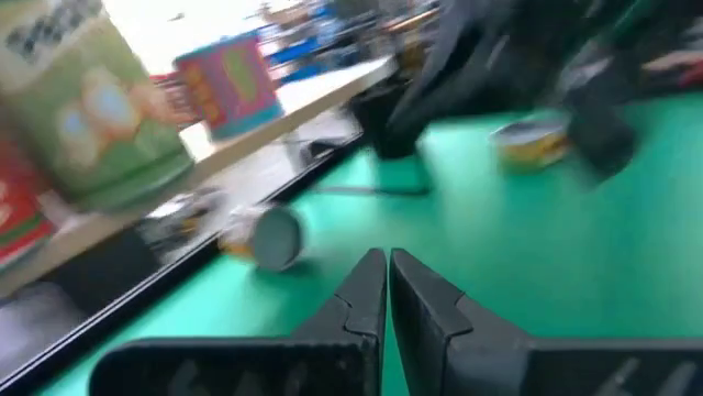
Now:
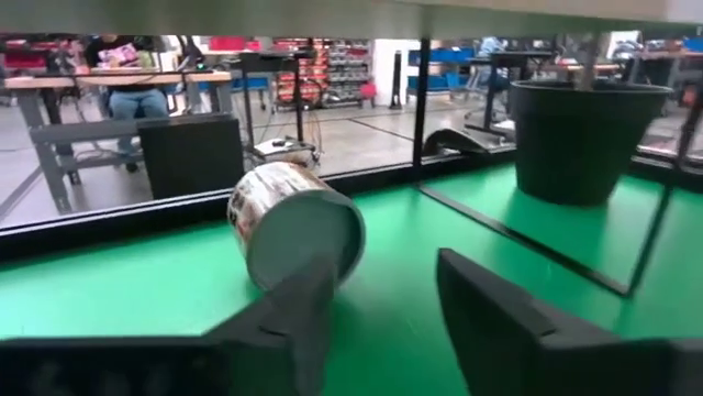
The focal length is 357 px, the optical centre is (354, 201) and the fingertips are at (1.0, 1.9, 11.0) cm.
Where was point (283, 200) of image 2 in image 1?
[260, 219]
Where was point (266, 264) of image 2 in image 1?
[267, 257]
